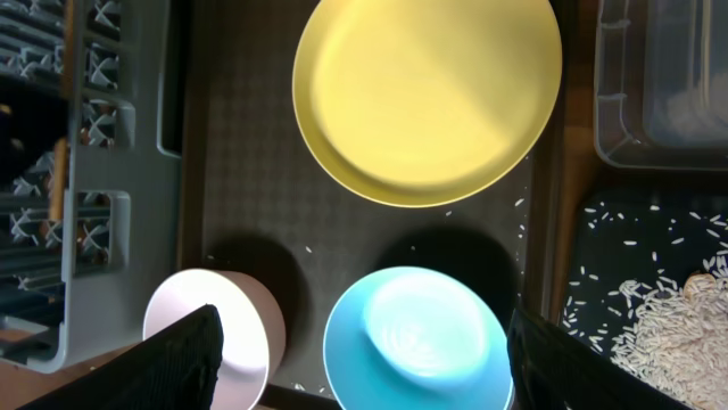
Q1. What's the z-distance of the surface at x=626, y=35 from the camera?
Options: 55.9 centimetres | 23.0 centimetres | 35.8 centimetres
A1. 23.0 centimetres

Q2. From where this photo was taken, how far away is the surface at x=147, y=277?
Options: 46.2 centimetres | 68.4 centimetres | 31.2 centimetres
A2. 31.2 centimetres

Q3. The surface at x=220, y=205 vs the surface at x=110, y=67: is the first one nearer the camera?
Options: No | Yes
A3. No

